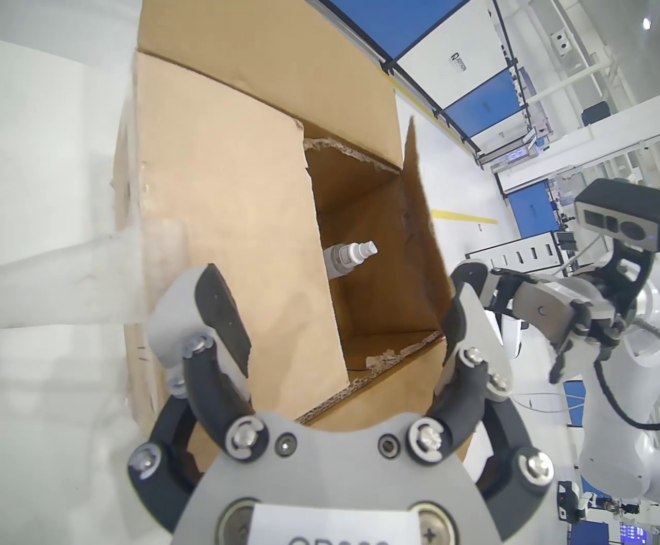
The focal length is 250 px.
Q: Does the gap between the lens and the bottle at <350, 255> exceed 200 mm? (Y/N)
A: Y.
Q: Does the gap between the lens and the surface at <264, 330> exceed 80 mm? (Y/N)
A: Y.
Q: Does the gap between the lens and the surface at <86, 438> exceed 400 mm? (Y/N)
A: N.
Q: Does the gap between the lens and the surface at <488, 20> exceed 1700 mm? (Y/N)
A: Y.
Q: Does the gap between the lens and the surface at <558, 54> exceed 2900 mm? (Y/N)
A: Y.
